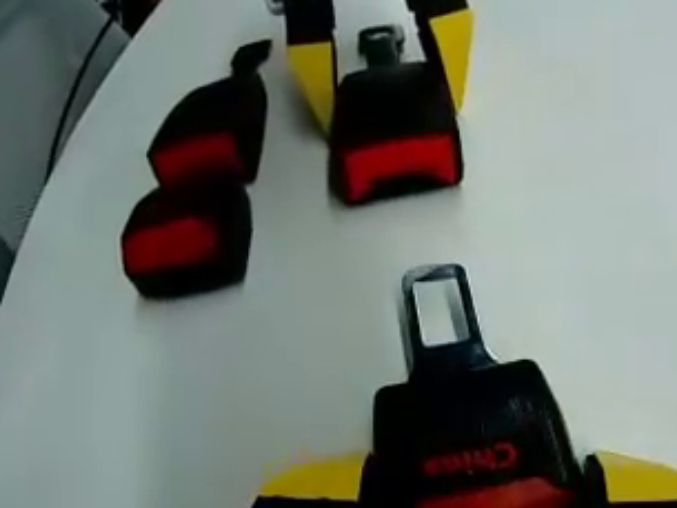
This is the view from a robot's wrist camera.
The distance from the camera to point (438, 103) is 180 millimeters.
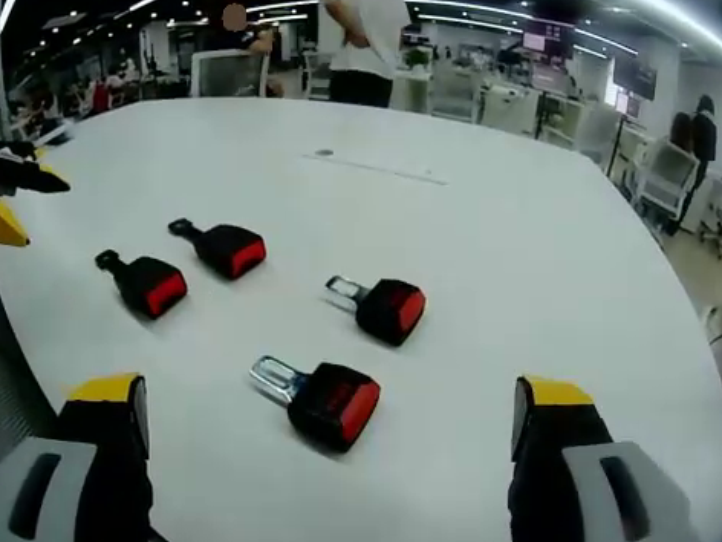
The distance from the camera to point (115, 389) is 74 millimeters.
